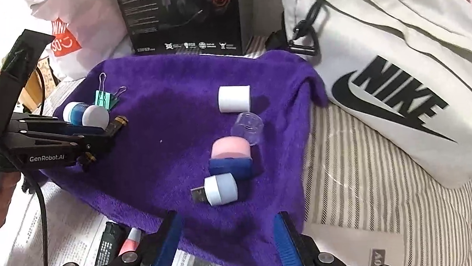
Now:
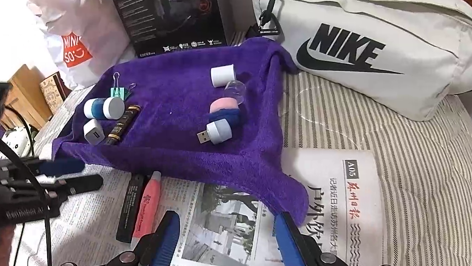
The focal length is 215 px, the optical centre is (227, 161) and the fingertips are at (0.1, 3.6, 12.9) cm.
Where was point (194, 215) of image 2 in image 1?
out of view
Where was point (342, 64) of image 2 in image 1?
[389, 113]
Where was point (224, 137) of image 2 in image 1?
[226, 199]
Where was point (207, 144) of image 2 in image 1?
[202, 205]
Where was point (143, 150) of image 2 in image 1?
[122, 197]
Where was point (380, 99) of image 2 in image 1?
[419, 159]
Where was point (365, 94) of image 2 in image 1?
[404, 150]
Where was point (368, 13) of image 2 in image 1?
[434, 56]
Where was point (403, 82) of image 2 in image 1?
[453, 150]
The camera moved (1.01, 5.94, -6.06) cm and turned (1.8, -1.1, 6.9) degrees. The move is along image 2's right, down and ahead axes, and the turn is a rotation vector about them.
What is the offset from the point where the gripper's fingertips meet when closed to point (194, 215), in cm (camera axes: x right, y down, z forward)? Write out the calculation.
Same point in image 1: out of view, so can't triangulate
Depth ≈ 19.6 cm
Right of the camera ≈ -3.2 cm
Down from the camera ≈ 5.1 cm
Offset = (right, down, depth) - fingertips = (-3.2, 5.1, 19.6) - (0.1, 3.6, 12.9) = (-3.3, 1.5, 6.7) cm
Would the fingertips close on that exact spot? no
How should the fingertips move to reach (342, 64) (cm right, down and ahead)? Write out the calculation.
Same point in image 1: (389, 113)
Lens distortion: too large to triangulate
Depth ≈ 22.1 cm
Right of the camera ≈ 14.4 cm
Down from the camera ≈ -12.0 cm
Offset = (right, down, depth) - fingertips = (14.4, -12.0, 22.1) - (0.1, 3.6, 12.9) = (14.3, -15.6, 9.2) cm
Would the fingertips close on that exact spot? no
